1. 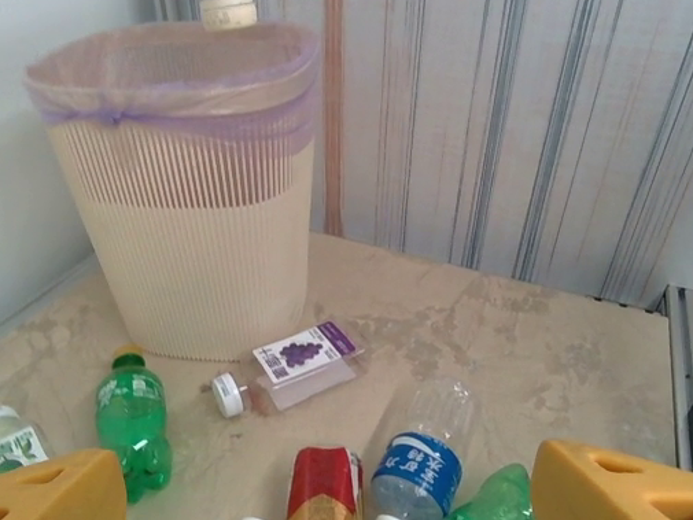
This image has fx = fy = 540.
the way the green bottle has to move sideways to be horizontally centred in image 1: right.
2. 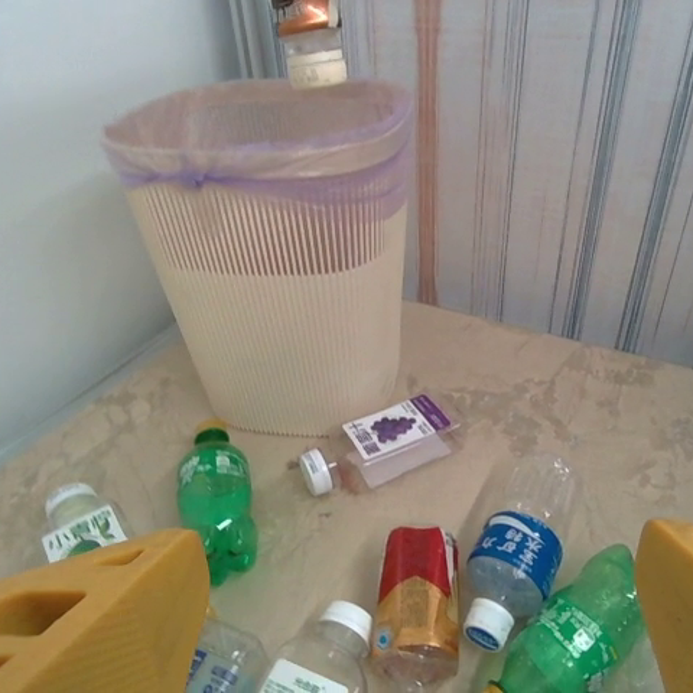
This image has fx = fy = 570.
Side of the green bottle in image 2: left.
